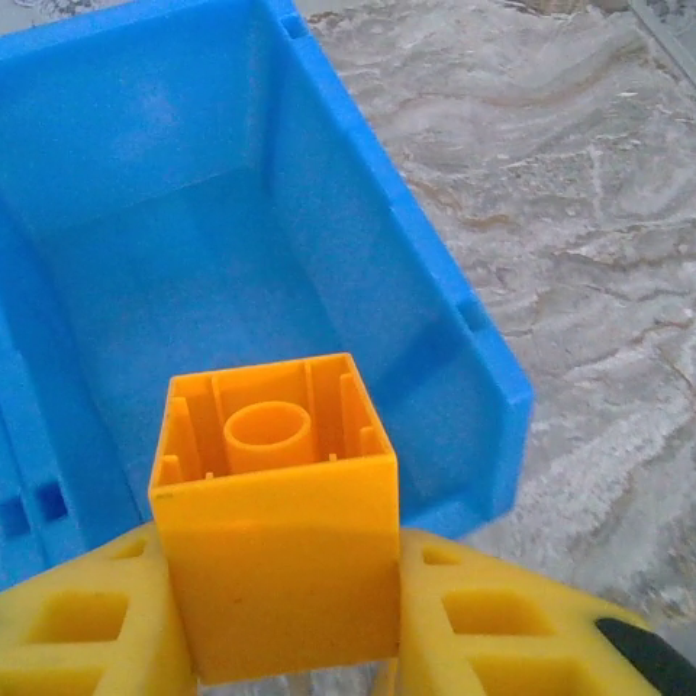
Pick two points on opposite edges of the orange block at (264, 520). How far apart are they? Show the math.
Real span ≈ 3.1 cm
Opposite edges: (160, 535), (397, 502)
Span in the image = √((397 - 160)² + (535 - 502)²) = 239 px
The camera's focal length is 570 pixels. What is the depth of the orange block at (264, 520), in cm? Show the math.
Depth = focal length · real span / span in the image = 570 · 3.1 / 239 = 7.4 cm
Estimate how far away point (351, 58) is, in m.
0.367
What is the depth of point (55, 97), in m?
0.239
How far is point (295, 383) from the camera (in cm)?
9.7
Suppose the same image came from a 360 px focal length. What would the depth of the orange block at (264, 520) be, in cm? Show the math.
Depth = focal length · real span / span in the image = 360 · 3.1 / 239 = 4.7 cm
